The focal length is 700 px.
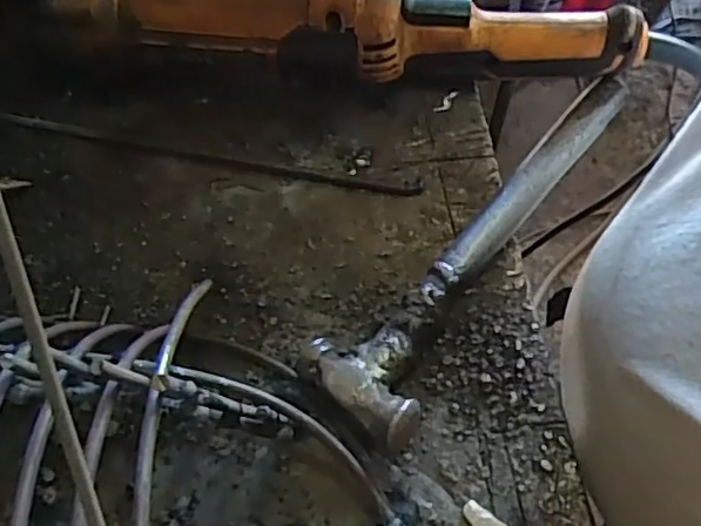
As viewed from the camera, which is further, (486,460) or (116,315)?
(116,315)

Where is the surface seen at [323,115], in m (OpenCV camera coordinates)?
(-0.016, -0.085, 0.401)

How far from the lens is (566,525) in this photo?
312 millimetres

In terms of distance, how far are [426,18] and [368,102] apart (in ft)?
0.198

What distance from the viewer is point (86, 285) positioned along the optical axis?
14.80 inches

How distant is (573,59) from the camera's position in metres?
0.371

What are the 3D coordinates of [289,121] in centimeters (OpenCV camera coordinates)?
(-3.5, -8.2, 40.3)

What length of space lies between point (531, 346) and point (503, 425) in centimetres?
4.1

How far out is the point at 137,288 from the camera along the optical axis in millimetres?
375

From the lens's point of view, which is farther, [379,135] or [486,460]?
[379,135]

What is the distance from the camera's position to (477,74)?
0.391 m

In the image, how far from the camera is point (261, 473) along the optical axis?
1.101 ft

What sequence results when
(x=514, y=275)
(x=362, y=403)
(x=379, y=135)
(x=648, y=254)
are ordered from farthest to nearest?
(x=379, y=135), (x=514, y=275), (x=362, y=403), (x=648, y=254)

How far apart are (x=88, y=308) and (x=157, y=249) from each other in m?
0.047

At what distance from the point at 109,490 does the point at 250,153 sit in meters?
0.191

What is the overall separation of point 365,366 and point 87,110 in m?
0.231

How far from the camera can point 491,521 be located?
1.026 feet

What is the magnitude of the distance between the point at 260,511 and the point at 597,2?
1368 mm

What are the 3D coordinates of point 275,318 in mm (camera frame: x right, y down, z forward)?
(-39, 29, 362)

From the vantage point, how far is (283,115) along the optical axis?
40.4cm

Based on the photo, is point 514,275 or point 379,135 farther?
point 379,135

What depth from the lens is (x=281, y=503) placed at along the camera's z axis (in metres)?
0.329

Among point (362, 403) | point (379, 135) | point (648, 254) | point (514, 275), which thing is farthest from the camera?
point (379, 135)
